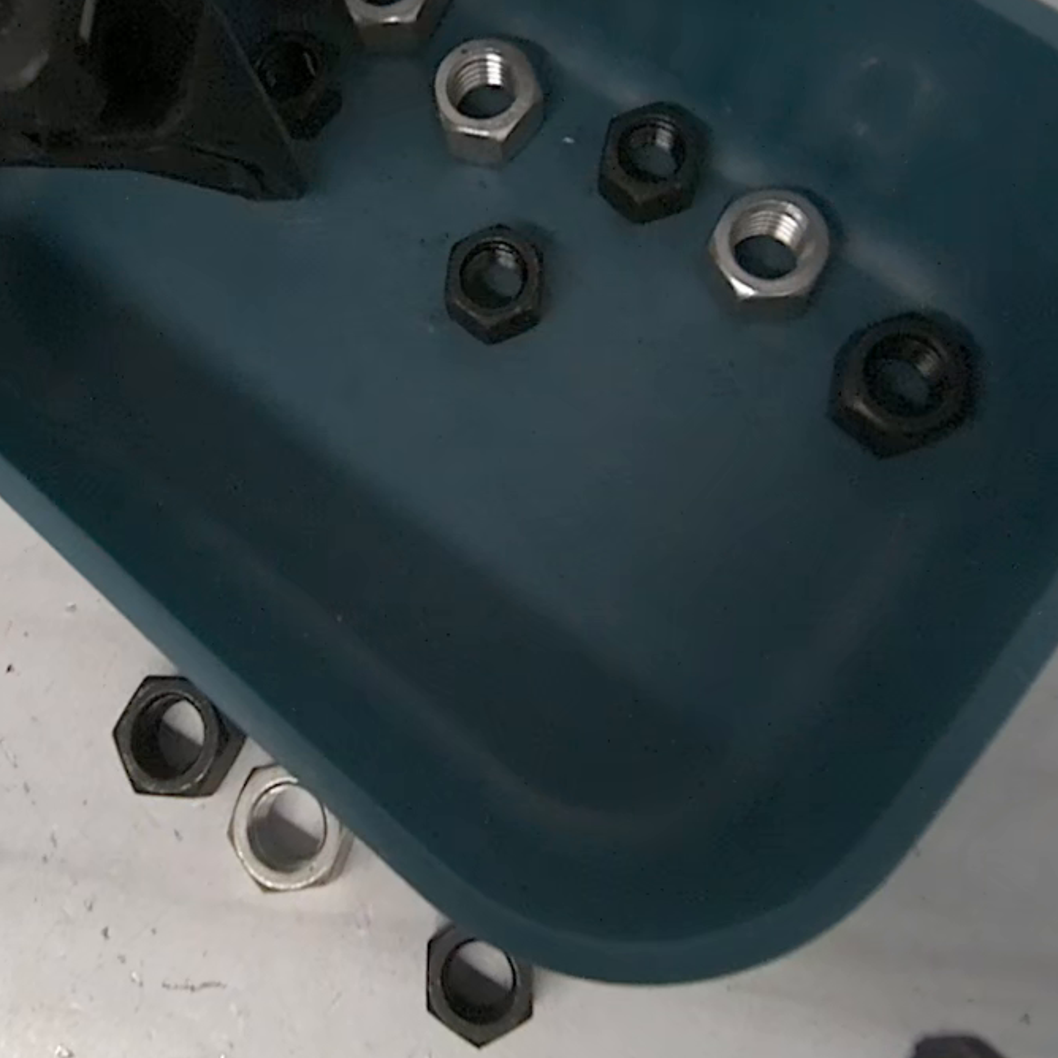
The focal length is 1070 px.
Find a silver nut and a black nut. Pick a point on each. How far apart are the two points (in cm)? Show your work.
Silver nut: at (487, 86), depth ≈ 25.7 cm
Black nut: at (909, 363), depth ≈ 22.4 cm
Offset in the image plane ≈ 10.9 cm
Depth offset = 25.7 - 22.4 = 3.3 cm
Distance = sqrt(offset in the image plane^2 + depth offset^2) = sqrt(10.9^2 + 3.3^2) = 11.4 cm
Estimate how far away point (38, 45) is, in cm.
14.7
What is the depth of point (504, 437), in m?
0.24
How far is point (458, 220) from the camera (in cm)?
25.2
